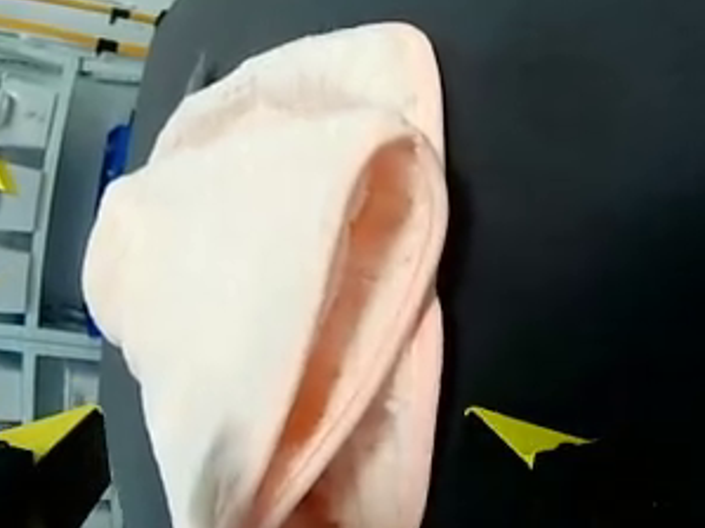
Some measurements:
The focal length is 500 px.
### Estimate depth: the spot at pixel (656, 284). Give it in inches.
3.3 inches

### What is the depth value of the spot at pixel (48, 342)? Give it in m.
1.672 meters

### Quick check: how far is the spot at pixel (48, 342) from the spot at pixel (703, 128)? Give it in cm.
205.7 centimeters

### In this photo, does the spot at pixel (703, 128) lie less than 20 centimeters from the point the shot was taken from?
yes

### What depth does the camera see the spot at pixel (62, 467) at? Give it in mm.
78 millimeters

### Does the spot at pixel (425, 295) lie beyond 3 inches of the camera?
yes

